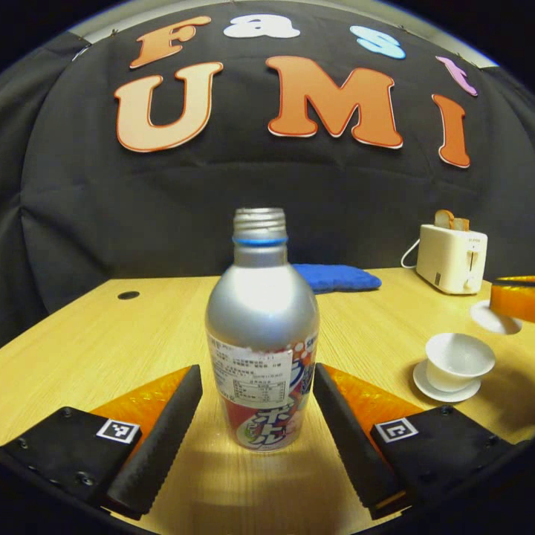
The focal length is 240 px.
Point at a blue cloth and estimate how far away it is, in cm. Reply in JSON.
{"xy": [338, 277], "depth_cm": 44.8}
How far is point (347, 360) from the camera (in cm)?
23.3
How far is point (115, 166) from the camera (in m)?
0.450
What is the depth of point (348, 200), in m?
0.511
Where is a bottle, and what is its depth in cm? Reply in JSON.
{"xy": [262, 318], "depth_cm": 9.4}
